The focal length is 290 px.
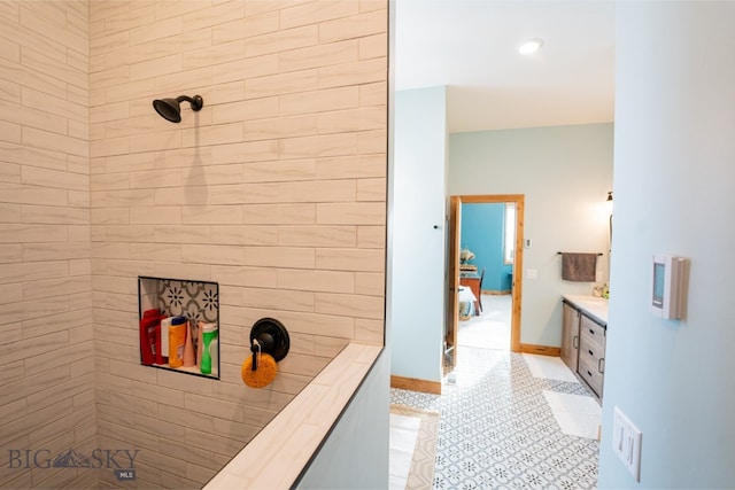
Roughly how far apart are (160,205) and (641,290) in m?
1.78

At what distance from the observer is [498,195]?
409 cm

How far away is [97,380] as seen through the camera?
4.92 feet

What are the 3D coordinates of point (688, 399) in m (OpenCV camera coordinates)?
(0.67, 0.32, 0.61)

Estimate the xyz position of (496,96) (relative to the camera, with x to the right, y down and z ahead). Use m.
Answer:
(1.35, -1.54, 3.06)

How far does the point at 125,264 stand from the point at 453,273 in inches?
121

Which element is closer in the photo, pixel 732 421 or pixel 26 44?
pixel 732 421

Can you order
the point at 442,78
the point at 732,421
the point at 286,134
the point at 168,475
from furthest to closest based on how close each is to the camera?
the point at 442,78, the point at 168,475, the point at 286,134, the point at 732,421

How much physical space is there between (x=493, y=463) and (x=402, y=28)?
3098 mm

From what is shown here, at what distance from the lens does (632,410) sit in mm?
779

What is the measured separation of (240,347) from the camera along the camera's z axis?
1238 millimetres

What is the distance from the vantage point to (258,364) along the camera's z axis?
1079 mm

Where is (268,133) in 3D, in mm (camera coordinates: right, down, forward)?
(-394, -442, 1163)

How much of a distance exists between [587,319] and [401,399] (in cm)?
215

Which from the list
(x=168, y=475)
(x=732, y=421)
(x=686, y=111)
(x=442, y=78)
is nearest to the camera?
(x=732, y=421)

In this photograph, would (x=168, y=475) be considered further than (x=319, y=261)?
Yes

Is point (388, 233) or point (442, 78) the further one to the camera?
point (442, 78)

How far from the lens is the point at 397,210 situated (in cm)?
304

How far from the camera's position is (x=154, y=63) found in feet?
4.31

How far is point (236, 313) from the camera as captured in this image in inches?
48.8

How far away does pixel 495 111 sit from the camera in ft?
11.3

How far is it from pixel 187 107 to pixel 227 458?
153 cm

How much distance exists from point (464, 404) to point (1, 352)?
121 inches
